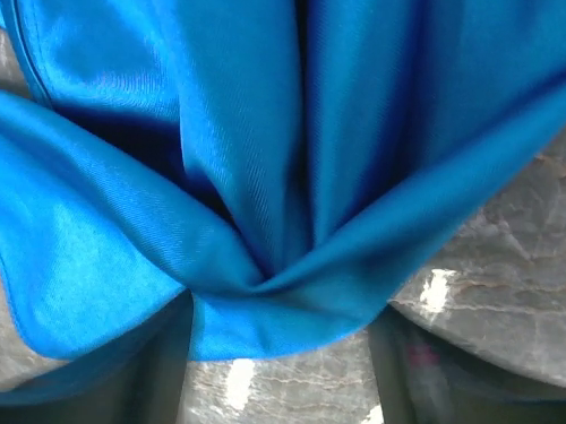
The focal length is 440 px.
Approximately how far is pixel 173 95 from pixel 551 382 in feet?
0.525

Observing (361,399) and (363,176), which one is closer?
(363,176)

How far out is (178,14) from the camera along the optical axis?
0.322 feet

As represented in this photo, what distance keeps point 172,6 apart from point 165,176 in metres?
0.060

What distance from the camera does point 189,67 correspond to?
3.93 inches

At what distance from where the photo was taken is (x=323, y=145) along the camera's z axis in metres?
0.108

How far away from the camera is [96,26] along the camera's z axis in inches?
5.46

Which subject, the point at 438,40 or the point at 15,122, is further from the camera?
the point at 15,122

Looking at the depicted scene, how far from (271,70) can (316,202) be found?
0.109 ft

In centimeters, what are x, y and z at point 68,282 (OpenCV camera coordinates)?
(-9.8, 3.2, 20.1)

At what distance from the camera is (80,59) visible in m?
0.143

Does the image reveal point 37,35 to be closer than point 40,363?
Yes

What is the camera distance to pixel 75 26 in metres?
0.141

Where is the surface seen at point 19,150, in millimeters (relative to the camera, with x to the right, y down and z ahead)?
(-106, -24, 178)

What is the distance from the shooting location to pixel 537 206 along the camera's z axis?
0.129 meters

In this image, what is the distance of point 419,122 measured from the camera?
4.38 inches

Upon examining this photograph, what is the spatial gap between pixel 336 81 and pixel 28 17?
107mm

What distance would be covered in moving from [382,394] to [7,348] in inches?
10.51

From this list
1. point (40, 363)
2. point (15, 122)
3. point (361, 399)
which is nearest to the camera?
point (15, 122)

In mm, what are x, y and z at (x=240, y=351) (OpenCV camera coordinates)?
(-16, 53, 165)

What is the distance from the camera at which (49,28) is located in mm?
144

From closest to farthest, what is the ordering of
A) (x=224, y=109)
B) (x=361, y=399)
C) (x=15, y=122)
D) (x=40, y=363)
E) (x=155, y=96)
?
(x=224, y=109) < (x=155, y=96) < (x=15, y=122) < (x=361, y=399) < (x=40, y=363)

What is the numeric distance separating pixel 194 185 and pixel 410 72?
6.1 centimetres
